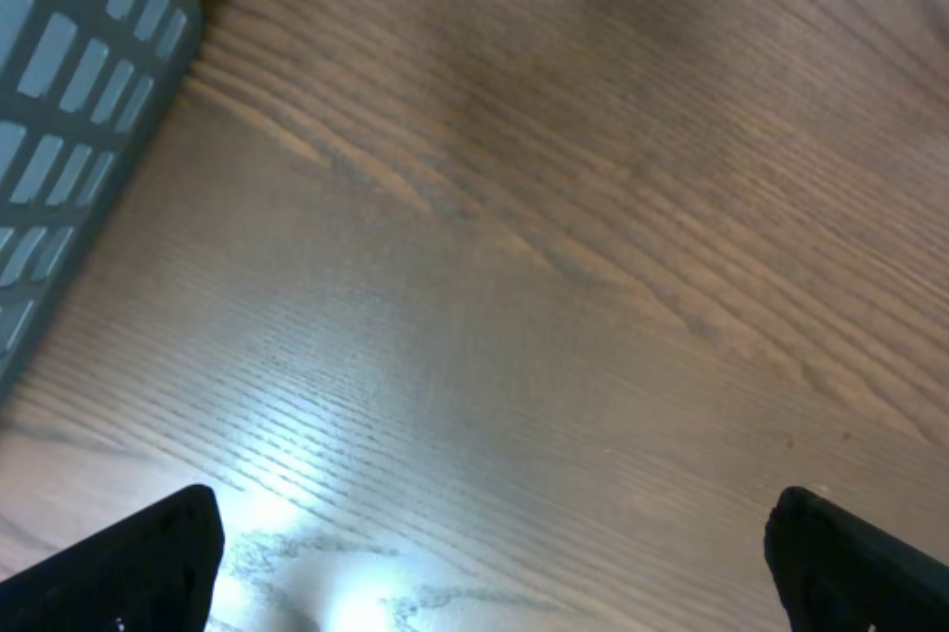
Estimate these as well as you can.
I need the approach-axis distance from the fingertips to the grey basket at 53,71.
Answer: 12.6 centimeters
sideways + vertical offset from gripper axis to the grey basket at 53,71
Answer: left by 14.0 centimeters, up by 6.3 centimeters
